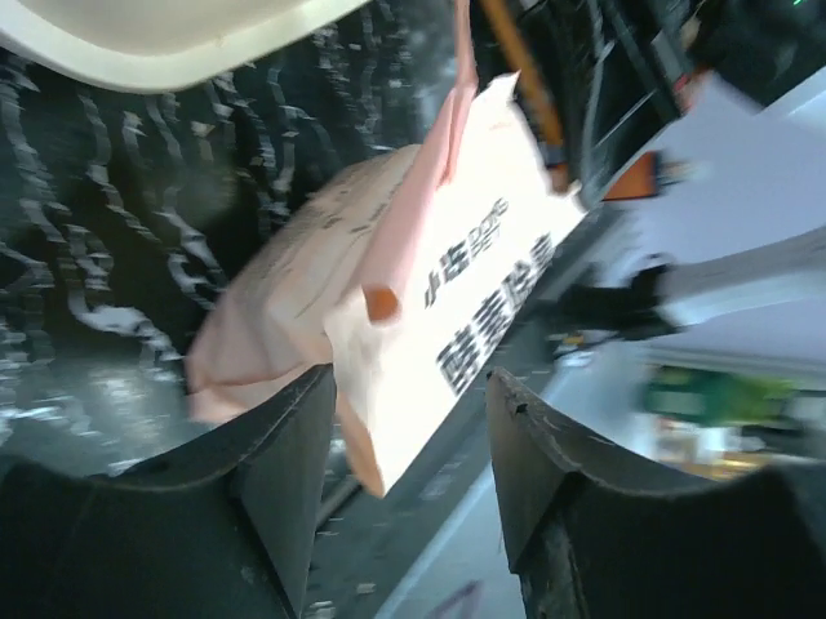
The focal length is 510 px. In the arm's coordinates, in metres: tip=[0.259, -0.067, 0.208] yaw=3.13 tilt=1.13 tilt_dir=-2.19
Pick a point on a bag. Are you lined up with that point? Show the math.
Bag: at (396, 277)
Where the gripper would land if lowered straight down: (352, 371)
Offset right in the image ≈ 0.009 m
Offset up in the image ≈ 0.030 m
Image right, in the arm's axes = (cos(yaw), sin(yaw)) = (cos(3.13), sin(3.13)) = (-1.000, 0.012)
Image up, in the arm's axes = (-sin(yaw), cos(yaw)) = (-0.012, -1.000)
Move = offset right × image right + offset up × image up = 0.009 × (-1.000, 0.012) + 0.030 × (-0.012, -1.000) = (-0.009, -0.030) m
Goal = tip + move = (0.259, -0.067) + (-0.009, -0.030) = (0.250, -0.097) m
Length of the move = √((-0.009)² + (-0.030)²) = 0.031 m
Lined up (within 0.02 m)? 0.031 ≥ 0.02, so no
